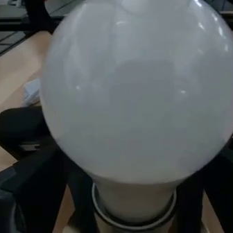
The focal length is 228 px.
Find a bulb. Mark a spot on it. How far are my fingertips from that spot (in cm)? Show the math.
Where the fingertips would meet: pixel (133, 148), depth ~ 10.9 cm
Bulb: pixel (143, 87), depth ~ 5.7 cm
Forward = object depth - fingertip depth = 5.7 - 10.9 = -5.2 cm
Right of the fingertips ~ -0.3 cm
Down from the fingertips ~ -2.4 cm
Distance = sqrt(forward**2 + right**2 + down**2) = sqrt((-5.2)**2 + (-0.3)**2 + (-2.4)**2) = 5.7 cm
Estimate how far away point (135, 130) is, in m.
0.057
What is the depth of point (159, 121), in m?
0.057
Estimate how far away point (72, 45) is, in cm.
6.5
